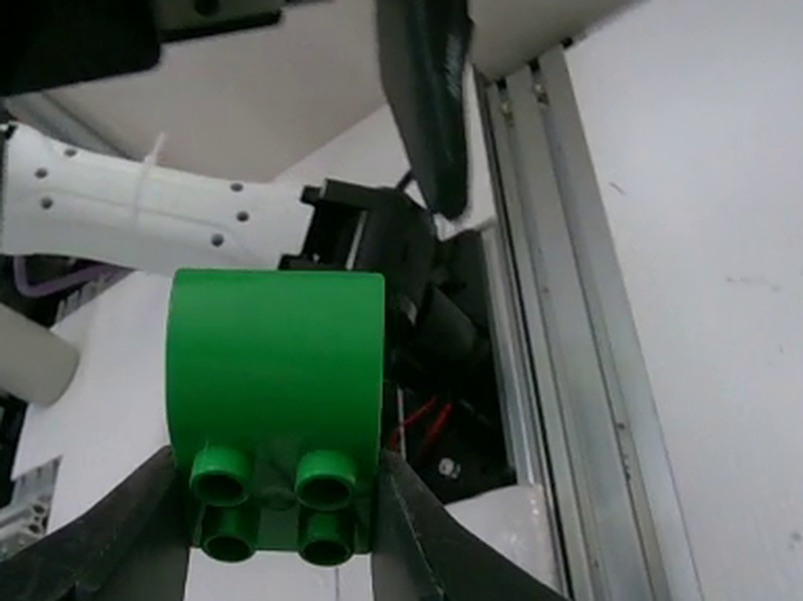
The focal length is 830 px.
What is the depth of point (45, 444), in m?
0.879
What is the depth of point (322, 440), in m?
0.122
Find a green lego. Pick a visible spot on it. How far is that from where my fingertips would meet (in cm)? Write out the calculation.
Where the fingertips would meet: at (280, 465), depth ≈ 14.9 cm
Green lego: at (274, 349), depth ≈ 11.9 cm
Ahead = object depth − fingertip depth = 11.9 − 14.9 = -3.0 cm
Right of the fingertips ≈ 0.0 cm
Down from the fingertips ≈ -2.0 cm
Distance = √(ahead² + right² + down²) = √((-3.0)² + 0.0² + (-2.0)²) = 3.6 cm
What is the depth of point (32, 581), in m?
0.084
